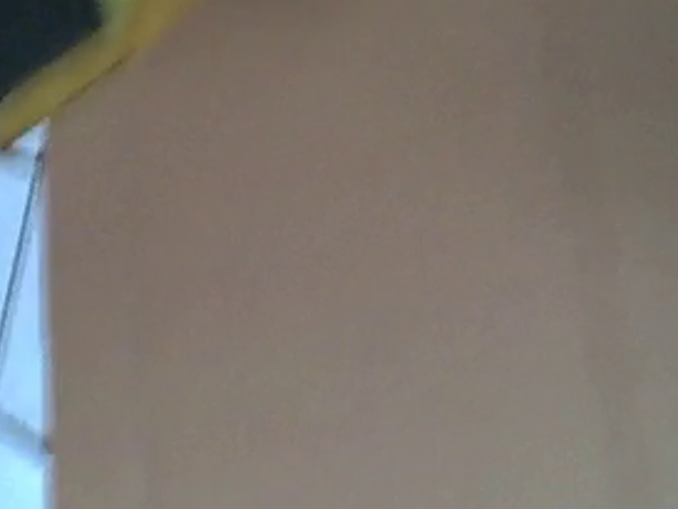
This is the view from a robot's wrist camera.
straight-line distance the point at x=207, y=194 to the point at x=574, y=269 (centimetres)	12.5
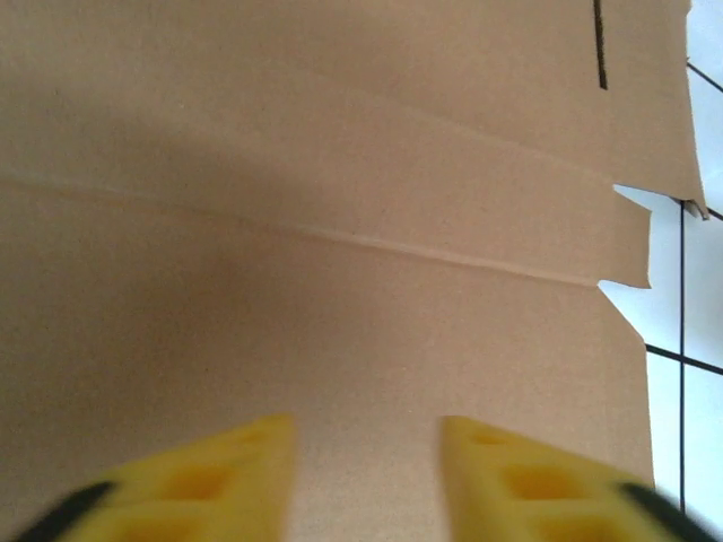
straight-line distance the point at x=124, y=377 to the point at x=660, y=148 (centimetres)	30.7
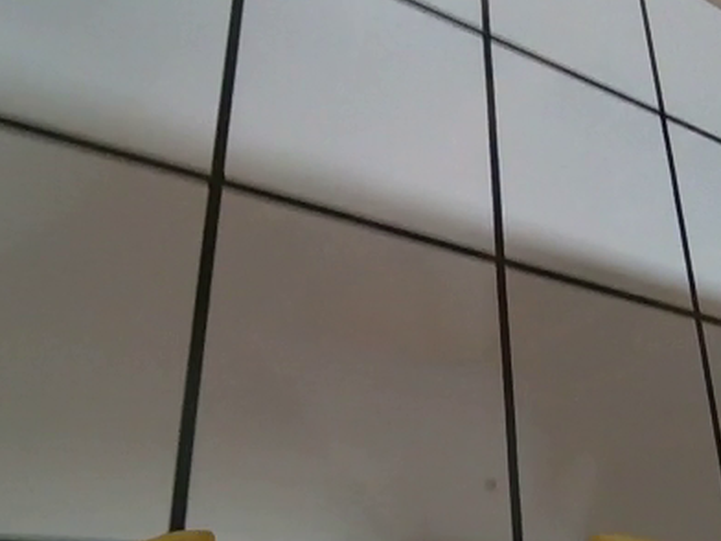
straight-line distance the point at x=103, y=127 to the point at x=252, y=43 (centimetres)	6.0
